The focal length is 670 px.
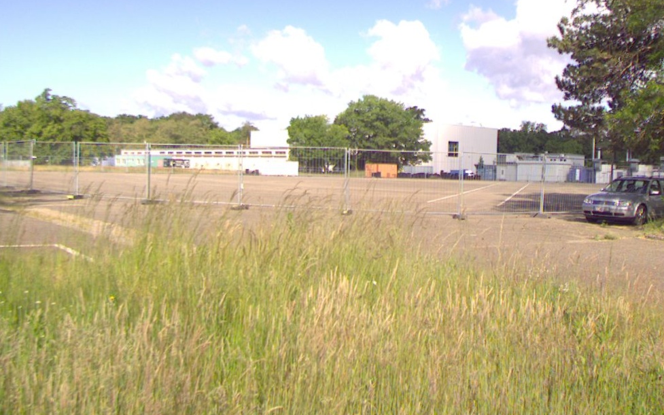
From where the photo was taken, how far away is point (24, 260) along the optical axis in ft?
22.8

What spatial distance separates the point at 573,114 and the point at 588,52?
2.17 m

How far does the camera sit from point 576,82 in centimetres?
2688

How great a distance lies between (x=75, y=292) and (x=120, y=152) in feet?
64.6

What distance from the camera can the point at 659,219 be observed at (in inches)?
715

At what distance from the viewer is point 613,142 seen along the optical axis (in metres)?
24.3

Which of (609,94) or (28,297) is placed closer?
(28,297)

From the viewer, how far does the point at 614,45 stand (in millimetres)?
23735

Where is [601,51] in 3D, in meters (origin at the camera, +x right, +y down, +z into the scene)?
(9.44, -5.22, 22.85)

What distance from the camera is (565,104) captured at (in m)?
24.3

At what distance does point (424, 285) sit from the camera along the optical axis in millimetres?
6744

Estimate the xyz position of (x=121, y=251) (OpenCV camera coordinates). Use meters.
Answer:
(-1.39, 0.28, 4.60)

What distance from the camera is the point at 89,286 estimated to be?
466cm

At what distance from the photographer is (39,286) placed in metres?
5.25

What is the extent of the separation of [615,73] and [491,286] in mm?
19567

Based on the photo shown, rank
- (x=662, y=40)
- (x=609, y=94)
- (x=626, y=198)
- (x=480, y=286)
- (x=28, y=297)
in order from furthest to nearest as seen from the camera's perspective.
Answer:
1. (x=609, y=94)
2. (x=662, y=40)
3. (x=626, y=198)
4. (x=480, y=286)
5. (x=28, y=297)

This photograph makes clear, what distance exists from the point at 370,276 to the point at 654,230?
13878mm

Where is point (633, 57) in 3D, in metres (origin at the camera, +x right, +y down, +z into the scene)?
(10.59, -5.04, 22.84)

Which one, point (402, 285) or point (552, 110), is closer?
point (402, 285)

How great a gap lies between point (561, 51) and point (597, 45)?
2.50 meters

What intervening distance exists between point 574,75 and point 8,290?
22.5 m

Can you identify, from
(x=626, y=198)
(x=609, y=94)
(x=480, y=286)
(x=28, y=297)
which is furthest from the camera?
(x=609, y=94)

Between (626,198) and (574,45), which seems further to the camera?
(574,45)
